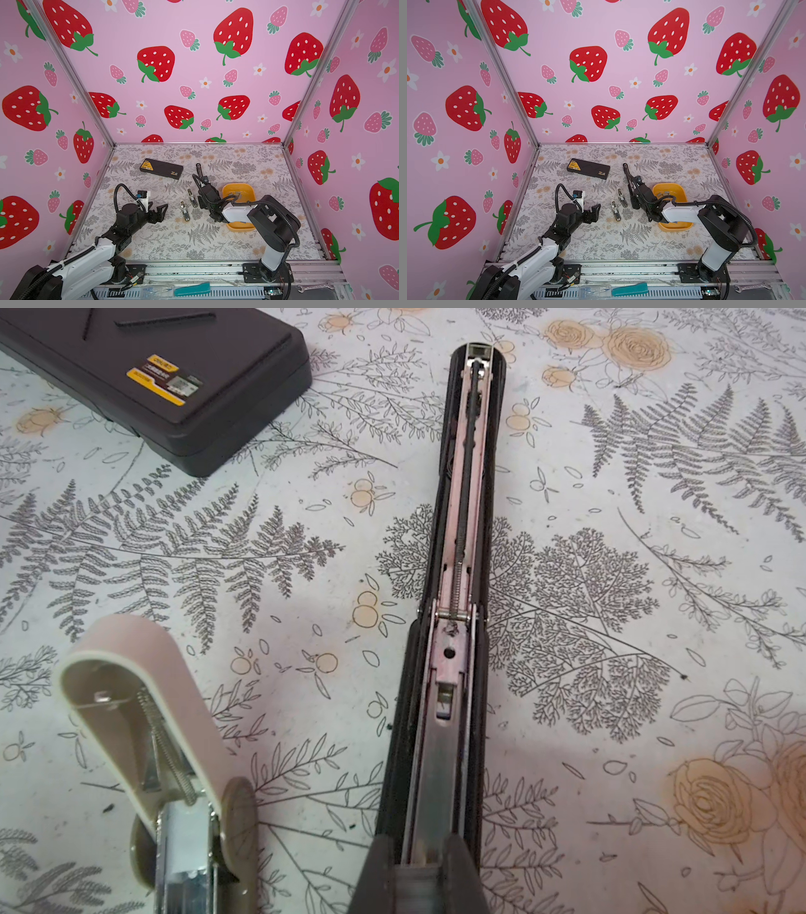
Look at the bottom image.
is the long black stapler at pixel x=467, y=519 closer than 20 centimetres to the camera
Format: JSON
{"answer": true}

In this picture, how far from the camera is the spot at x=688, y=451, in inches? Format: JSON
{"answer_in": 8.4}

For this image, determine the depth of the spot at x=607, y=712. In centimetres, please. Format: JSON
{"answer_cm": 15.5}

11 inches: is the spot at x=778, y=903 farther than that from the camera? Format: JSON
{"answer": false}

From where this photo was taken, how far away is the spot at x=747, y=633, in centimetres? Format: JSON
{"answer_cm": 16.7}

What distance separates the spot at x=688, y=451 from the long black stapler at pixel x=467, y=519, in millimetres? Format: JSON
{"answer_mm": 140}

